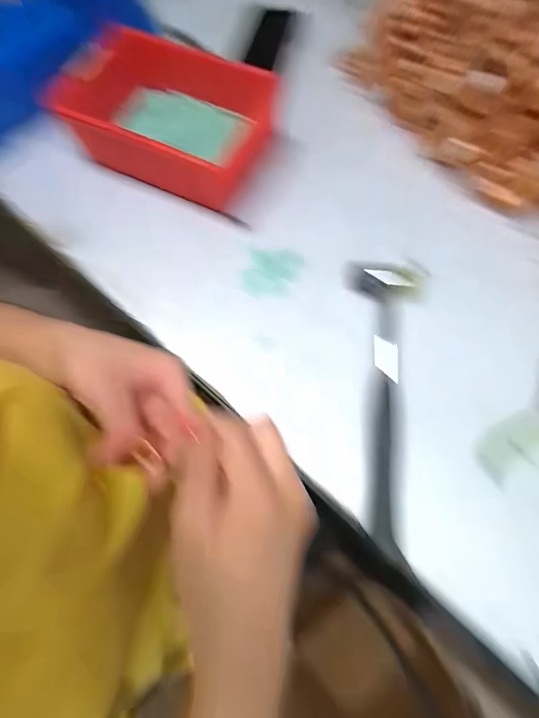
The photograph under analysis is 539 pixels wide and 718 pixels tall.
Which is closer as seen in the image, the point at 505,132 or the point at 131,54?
the point at 505,132

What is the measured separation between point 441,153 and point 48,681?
19.81 inches

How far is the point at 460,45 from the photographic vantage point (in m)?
0.286

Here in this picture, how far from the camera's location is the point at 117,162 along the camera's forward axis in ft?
1.111

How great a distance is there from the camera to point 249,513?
15.0cm

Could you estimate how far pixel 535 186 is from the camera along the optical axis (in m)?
0.288

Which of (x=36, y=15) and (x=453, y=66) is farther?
(x=36, y=15)

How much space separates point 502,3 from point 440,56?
50 millimetres

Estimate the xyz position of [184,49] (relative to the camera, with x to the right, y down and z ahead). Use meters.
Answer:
(-0.086, -0.313, 0.320)

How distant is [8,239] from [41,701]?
97.3cm

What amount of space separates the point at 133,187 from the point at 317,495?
1.238 feet

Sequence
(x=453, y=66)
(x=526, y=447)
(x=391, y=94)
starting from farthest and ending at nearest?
(x=391, y=94), (x=453, y=66), (x=526, y=447)

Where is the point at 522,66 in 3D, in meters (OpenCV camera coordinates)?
(0.207, -0.240, 0.259)

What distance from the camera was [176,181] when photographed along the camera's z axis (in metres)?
0.317

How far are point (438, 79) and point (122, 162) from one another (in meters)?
0.331

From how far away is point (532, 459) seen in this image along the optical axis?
0.836 feet

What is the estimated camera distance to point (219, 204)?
325 mm

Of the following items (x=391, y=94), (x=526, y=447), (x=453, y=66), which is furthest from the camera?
(x=391, y=94)

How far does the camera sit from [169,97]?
37.0 centimetres

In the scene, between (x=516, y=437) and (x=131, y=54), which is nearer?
(x=516, y=437)

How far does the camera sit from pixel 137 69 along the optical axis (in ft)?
1.189

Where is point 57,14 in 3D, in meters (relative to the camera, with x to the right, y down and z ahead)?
(-0.225, -0.368, 0.336)

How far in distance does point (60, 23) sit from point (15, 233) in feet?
2.005
